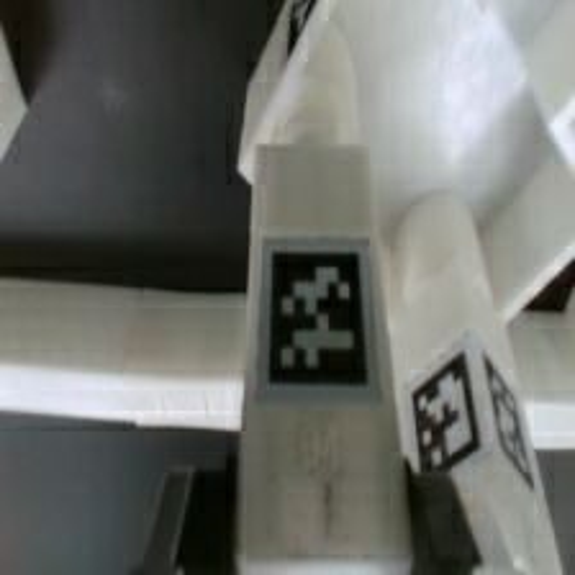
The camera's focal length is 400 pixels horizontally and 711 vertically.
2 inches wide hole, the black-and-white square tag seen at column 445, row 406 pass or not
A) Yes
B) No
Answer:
A)
